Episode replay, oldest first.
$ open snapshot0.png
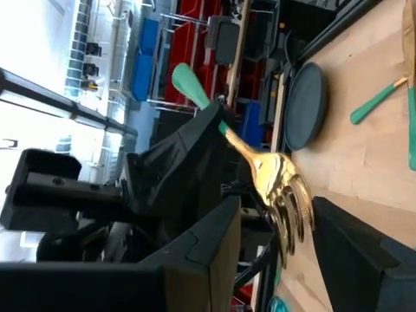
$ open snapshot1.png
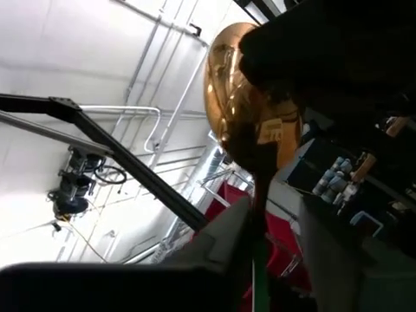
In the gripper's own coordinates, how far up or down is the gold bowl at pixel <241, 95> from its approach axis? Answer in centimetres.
Around 4.2 cm up, I think.
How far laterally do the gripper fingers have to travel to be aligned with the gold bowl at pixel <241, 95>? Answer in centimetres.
It comes to 1.3 cm left.
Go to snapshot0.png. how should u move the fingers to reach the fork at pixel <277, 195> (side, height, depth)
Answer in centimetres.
0.0 cm right, 0.3 cm up and 0.3 cm forward, gripper frame.
